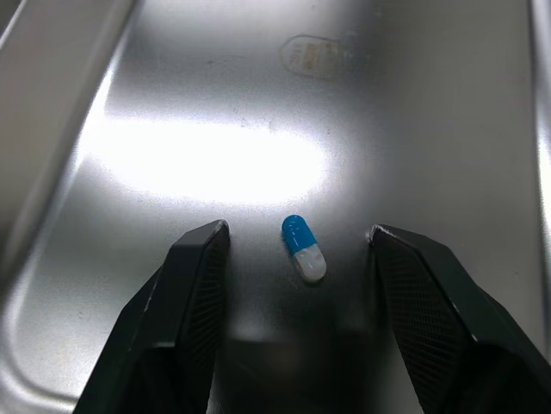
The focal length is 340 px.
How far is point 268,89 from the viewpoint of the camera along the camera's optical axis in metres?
0.12

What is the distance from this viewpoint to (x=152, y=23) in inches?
5.10

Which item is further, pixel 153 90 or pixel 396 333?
pixel 153 90

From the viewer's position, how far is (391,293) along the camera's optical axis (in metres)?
0.09

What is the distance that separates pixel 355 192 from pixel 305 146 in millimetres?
23

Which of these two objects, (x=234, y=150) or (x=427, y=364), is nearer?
(x=427, y=364)

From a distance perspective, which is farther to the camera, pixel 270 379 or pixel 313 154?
pixel 313 154

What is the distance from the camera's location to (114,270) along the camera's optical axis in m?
0.10

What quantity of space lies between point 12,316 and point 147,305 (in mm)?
61

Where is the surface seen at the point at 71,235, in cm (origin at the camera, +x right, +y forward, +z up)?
(-6.5, 10.4, -0.8)

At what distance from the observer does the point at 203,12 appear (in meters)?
0.13

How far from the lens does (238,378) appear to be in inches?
3.69

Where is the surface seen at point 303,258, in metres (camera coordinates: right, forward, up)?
(0.008, 0.101, -0.015)

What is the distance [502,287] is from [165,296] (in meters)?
0.10

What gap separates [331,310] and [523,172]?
0.273 feet

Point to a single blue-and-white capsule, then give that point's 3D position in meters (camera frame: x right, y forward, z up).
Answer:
(304, 249), at (0.008, 0.101, -0.012)

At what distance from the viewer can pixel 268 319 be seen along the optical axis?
0.323 feet

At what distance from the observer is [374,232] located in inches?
4.10
